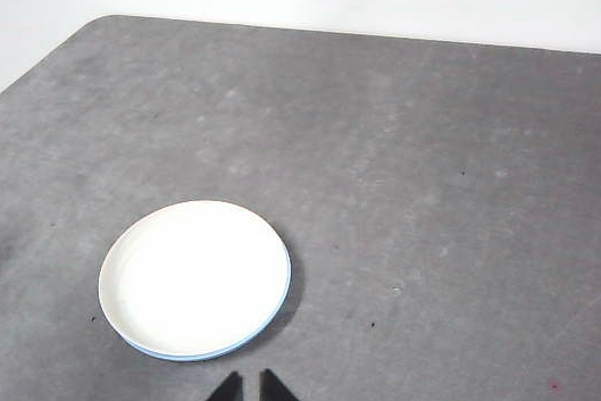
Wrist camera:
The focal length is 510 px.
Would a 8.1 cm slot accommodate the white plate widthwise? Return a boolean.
False
